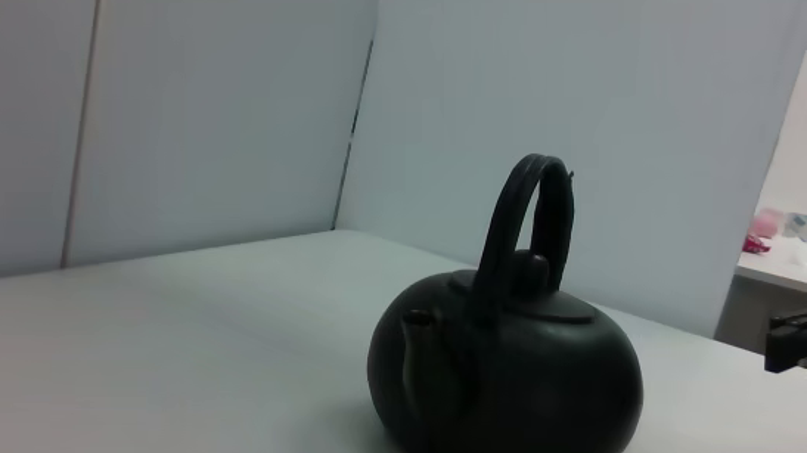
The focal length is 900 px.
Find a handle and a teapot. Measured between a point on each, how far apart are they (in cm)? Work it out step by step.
Handle: pixel (536, 170), depth ≈ 42.4 cm
Teapot: pixel (506, 384), depth ≈ 39.2 cm
Offset across the image ≈ 9.9 cm
Depth offset = 42.4 − 39.2 = 3.2 cm
Distance = √(offset across the image² + depth offset²) = √(9.9² + 3.2²) = 10.4 cm
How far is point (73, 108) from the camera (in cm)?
61.8
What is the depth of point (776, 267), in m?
1.743
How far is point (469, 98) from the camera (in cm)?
91.5
